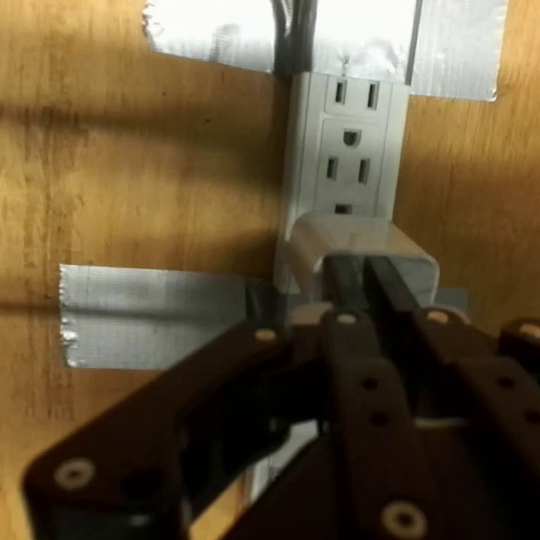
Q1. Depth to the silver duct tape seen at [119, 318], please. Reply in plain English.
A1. It's 24.7 cm away.

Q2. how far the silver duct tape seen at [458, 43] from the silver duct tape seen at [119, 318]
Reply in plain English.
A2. Looks like 19.2 cm.

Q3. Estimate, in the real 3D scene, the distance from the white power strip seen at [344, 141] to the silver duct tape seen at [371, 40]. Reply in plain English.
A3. ~3.8 cm

